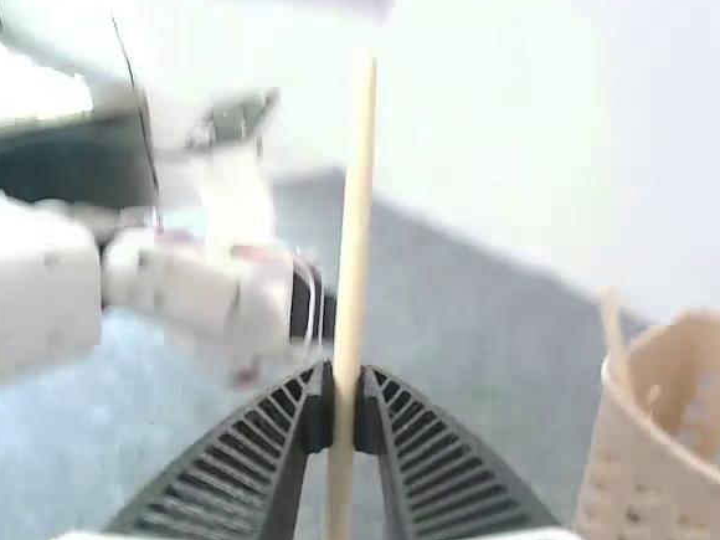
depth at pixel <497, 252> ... 61 centimetres
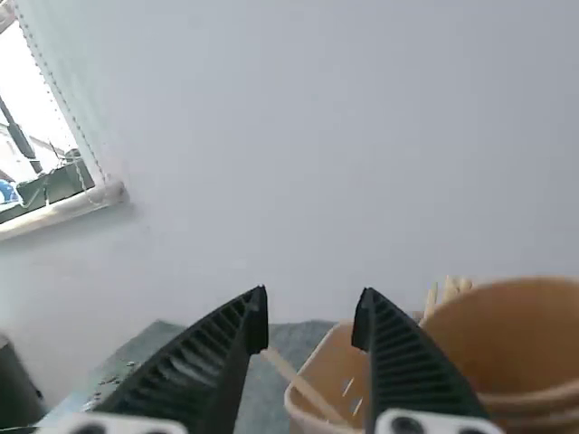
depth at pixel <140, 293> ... 85 centimetres
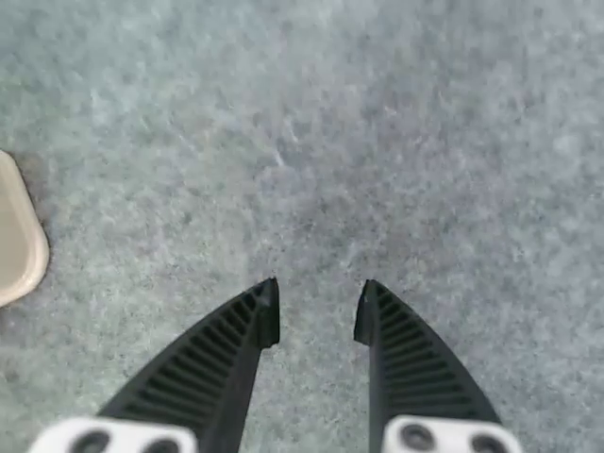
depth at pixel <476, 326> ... 16 centimetres
